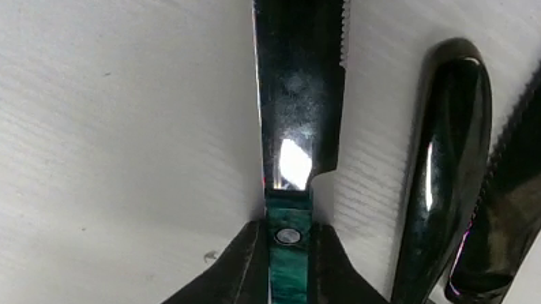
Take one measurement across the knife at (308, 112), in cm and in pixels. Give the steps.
Actual size: about 1.6 cm
Opposite edges: (261, 115), (341, 111)
Apparent size = sqrt((341 - 261)^2 + (115 - 111)^2) = 80 px
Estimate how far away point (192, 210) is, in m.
0.14
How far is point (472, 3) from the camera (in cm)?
9.9
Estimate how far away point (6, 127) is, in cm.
12.2
